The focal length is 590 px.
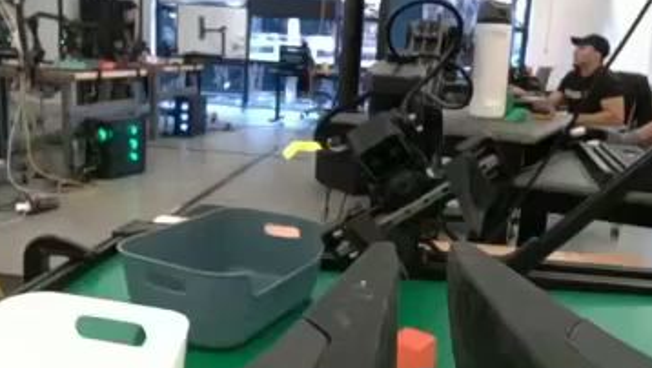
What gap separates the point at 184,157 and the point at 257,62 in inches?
41.35

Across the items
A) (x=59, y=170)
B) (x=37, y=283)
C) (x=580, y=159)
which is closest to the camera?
(x=37, y=283)

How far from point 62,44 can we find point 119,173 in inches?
42.81

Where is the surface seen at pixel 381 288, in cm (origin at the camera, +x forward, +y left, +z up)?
(8.5, -0.8, -1.5)

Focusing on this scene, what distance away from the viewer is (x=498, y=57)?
3.975 ft

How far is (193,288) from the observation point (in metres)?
0.504

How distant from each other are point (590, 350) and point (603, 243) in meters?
0.879

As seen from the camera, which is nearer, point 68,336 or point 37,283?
point 68,336

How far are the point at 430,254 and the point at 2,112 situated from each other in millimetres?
4069

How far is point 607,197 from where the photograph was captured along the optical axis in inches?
26.44

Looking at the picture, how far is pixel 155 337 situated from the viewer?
0.416m

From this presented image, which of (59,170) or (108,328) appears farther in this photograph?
(59,170)

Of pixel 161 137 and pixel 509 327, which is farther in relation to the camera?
pixel 161 137

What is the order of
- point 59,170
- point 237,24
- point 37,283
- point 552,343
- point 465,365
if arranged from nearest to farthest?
point 552,343 → point 465,365 → point 37,283 → point 59,170 → point 237,24

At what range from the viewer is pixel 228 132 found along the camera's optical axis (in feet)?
18.777

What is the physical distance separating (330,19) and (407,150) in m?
4.917

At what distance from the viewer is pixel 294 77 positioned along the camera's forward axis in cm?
540.8

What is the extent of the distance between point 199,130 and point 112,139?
1.259 meters

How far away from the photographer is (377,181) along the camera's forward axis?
0.568 m

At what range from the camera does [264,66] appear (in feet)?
17.523

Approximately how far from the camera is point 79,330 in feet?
1.437

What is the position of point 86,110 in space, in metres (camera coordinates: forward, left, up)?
(4.384, 1.725, 0.536)

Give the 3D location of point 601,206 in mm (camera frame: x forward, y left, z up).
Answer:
(673, -325, -27)
